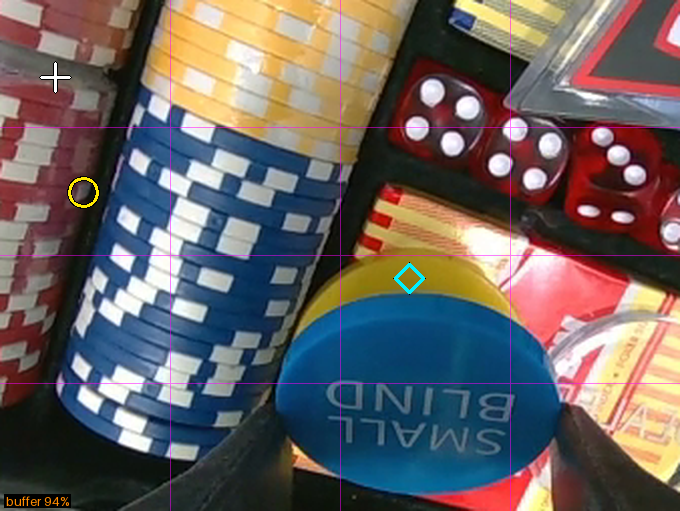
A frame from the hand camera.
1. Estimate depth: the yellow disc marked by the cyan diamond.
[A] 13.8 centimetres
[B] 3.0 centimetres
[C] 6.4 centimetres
A
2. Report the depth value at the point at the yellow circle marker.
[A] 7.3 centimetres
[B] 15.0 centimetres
B
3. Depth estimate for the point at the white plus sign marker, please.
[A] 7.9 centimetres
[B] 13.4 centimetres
B
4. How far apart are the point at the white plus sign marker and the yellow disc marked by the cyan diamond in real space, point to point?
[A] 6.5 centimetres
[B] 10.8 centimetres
A
